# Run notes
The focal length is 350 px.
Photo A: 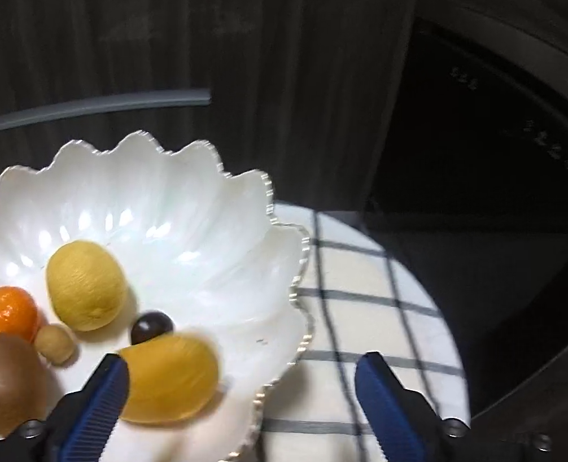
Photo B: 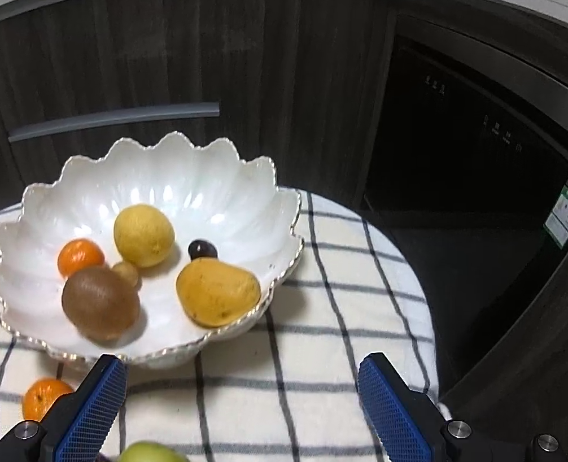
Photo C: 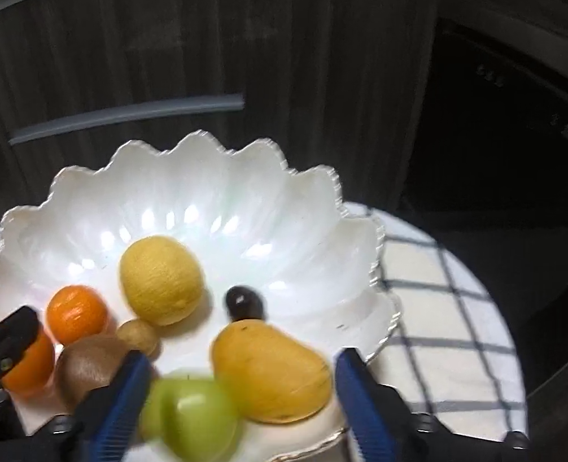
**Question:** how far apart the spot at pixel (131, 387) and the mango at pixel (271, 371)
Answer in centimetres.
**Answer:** Roughly 8.6 centimeters.

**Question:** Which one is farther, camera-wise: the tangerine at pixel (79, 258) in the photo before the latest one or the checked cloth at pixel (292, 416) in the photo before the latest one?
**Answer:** The farther one is the tangerine.

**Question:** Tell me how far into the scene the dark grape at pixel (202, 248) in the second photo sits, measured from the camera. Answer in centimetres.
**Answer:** Roughly 30.2 centimeters.

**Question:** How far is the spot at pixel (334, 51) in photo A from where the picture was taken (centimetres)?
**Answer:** The depth is 66.1 centimeters.

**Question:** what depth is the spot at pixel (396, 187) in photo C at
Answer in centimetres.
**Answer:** 91.2 centimeters.

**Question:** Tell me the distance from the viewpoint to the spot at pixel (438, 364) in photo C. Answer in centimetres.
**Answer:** Depth: 21.9 centimeters.

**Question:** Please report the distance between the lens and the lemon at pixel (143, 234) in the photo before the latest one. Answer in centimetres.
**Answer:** It's roughly 27.9 centimeters from the lens.

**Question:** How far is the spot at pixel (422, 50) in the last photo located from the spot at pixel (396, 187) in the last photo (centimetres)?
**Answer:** Close to 37.9 centimeters.

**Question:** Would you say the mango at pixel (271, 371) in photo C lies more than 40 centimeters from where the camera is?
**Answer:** no

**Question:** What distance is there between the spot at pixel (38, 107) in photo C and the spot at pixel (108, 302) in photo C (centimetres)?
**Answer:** Roughly 67.1 centimeters.

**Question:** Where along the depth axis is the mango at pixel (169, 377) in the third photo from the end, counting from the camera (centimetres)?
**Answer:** 15.1 centimeters or so.

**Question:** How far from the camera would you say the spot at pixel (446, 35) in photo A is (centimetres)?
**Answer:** About 49.6 centimeters.

